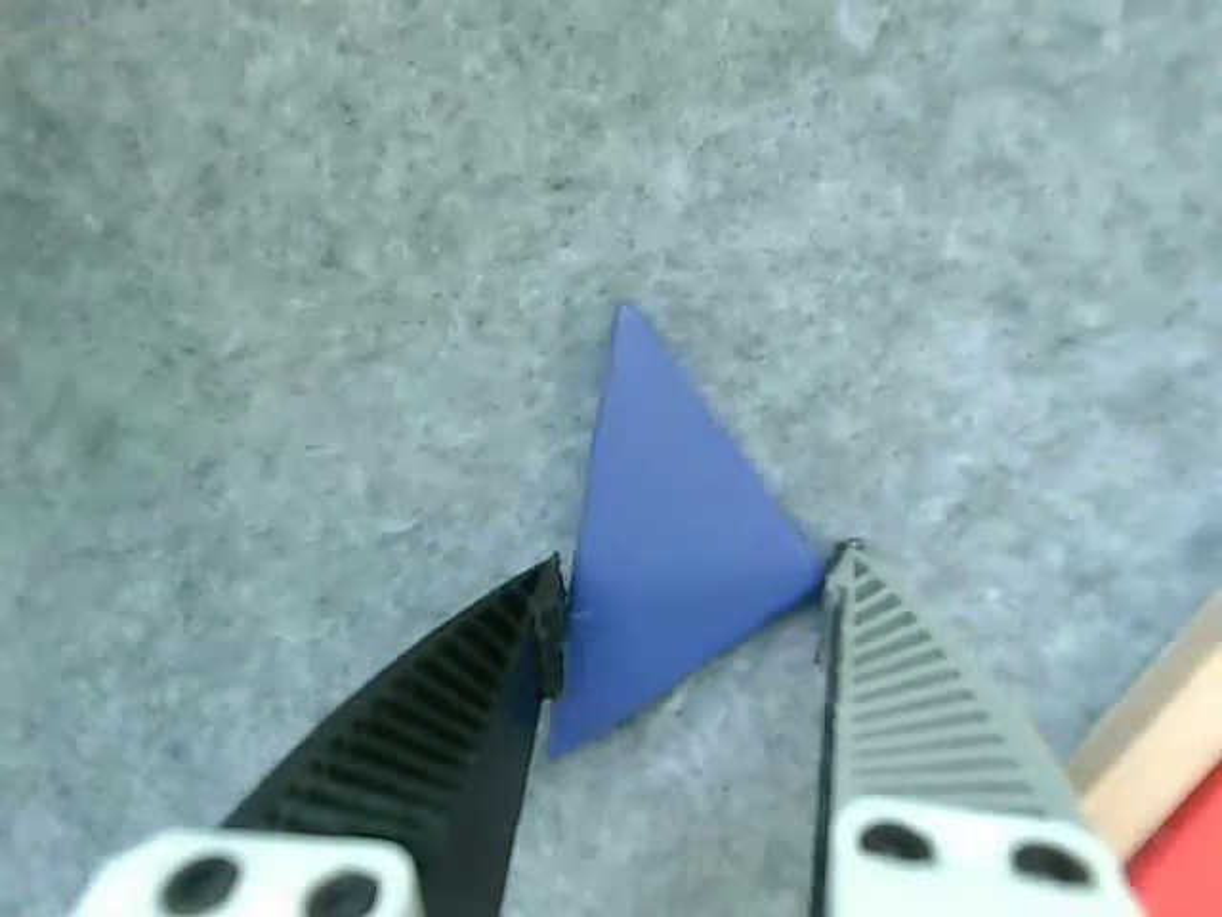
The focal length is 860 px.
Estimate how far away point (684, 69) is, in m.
0.119
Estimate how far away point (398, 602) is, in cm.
13.3
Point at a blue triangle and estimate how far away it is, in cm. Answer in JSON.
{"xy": [690, 558], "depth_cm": 12.1}
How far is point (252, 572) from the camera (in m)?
0.137
